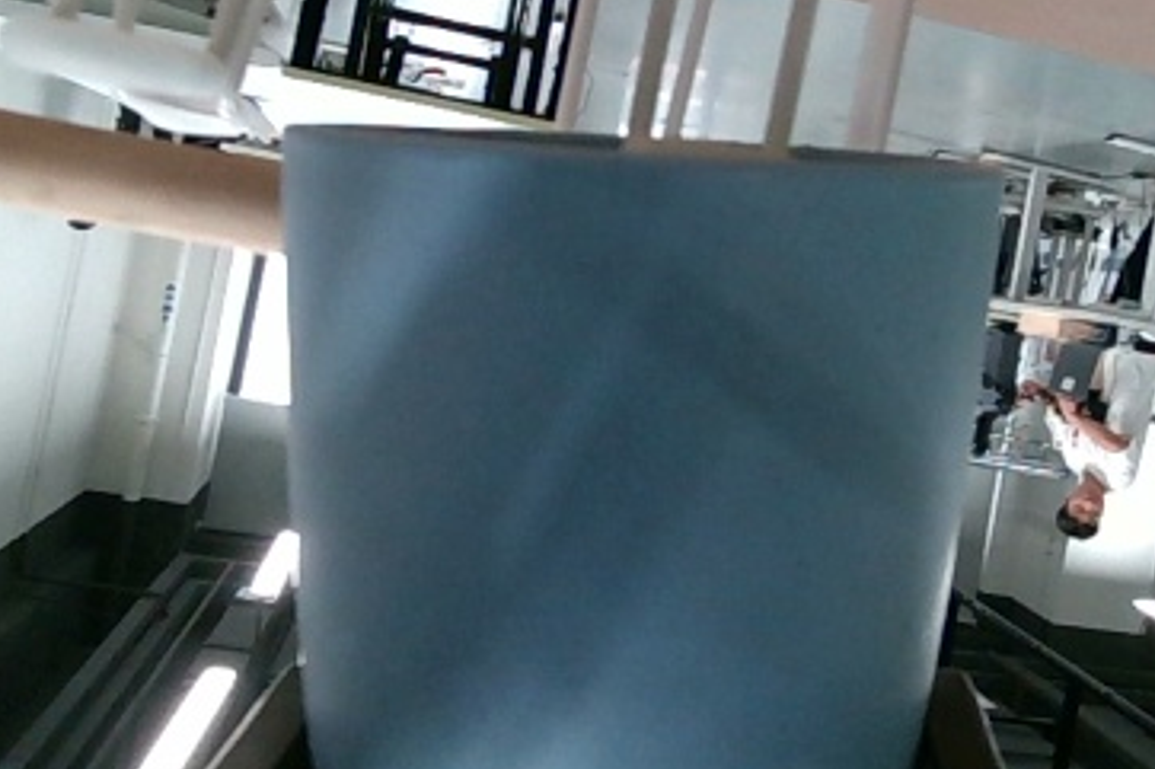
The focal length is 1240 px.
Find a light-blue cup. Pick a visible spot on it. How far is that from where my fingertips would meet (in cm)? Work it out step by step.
Where the fingertips would meet: at (627, 711), depth: about 16.4 cm
Light-blue cup: at (626, 403), depth: about 10.8 cm
Forward = object depth - fingertip depth = 10.8 - 16.4 = -5.6 cm
Right of the fingertips: about 0.3 cm
Down from the fingertips: about -4.8 cm
Total distance = sqrt(forward^2 + right^2 + down^2) = sqrt((-5.6)^2 + 0.3^2 + (-4.8)^2) = 7.4 cm
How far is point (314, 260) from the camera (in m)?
0.116
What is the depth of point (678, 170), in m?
0.103
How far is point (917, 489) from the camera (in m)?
0.121
